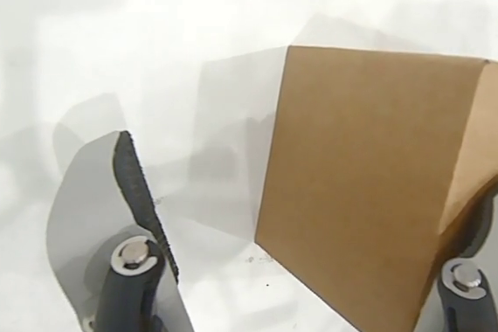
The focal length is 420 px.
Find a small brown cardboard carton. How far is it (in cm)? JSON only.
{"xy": [383, 150], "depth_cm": 11.6}
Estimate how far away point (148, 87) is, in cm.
12.7
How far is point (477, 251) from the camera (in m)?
0.096
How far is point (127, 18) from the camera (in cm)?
11.8
